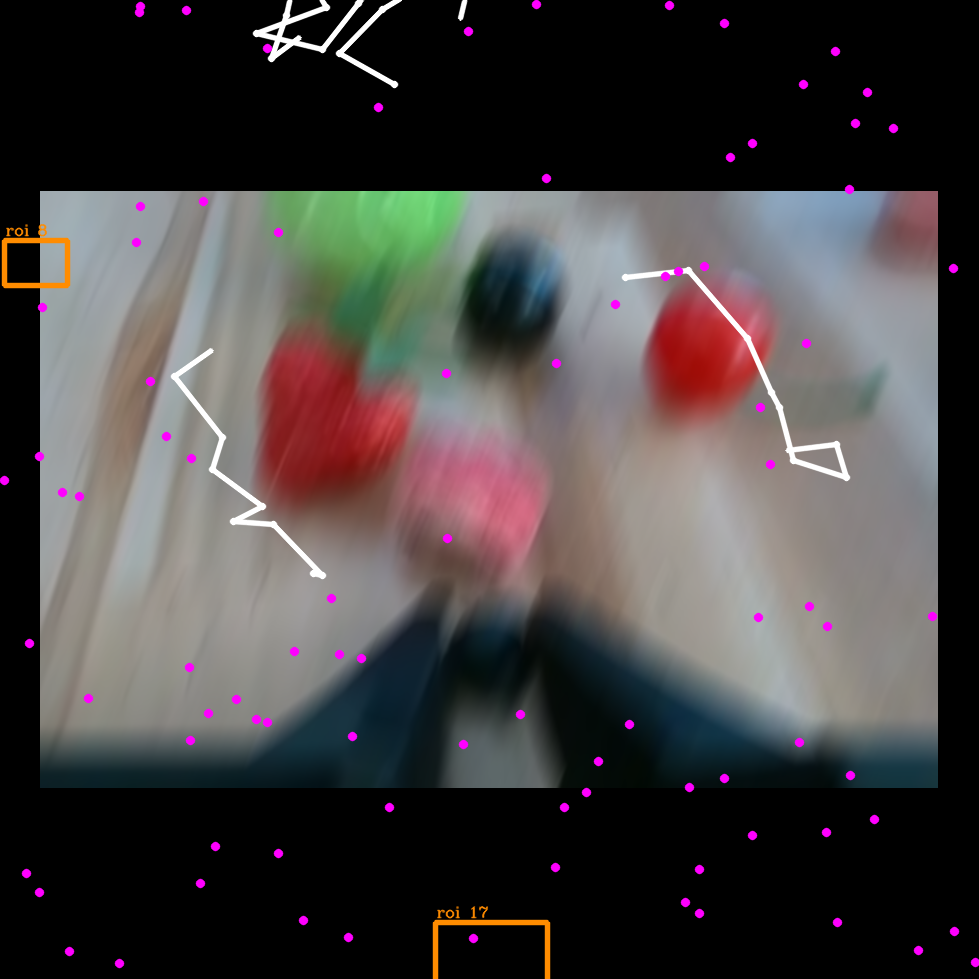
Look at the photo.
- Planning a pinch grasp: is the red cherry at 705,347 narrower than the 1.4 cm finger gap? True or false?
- False
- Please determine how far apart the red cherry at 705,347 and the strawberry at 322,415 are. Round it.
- ~8 cm
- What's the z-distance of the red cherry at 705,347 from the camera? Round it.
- ~12 cm
